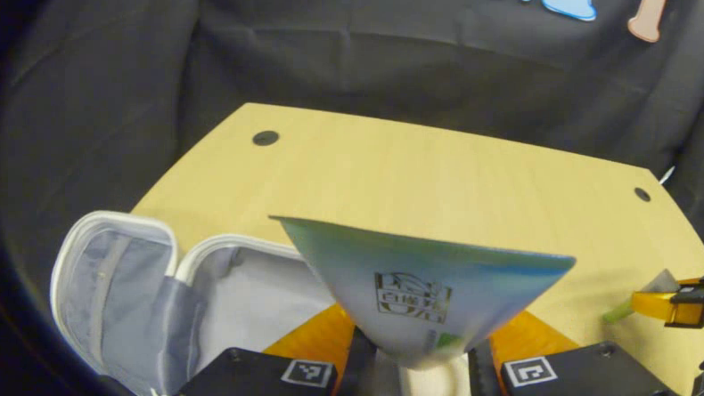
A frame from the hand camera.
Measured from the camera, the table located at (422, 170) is 53.6 centimetres away.
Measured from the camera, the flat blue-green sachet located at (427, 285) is 6.3 centimetres away.
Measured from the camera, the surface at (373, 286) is 7.1 centimetres away.
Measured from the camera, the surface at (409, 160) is 55.7 centimetres away.
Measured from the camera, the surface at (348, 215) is 45.4 centimetres away.
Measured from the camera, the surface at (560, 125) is 70.9 centimetres away.
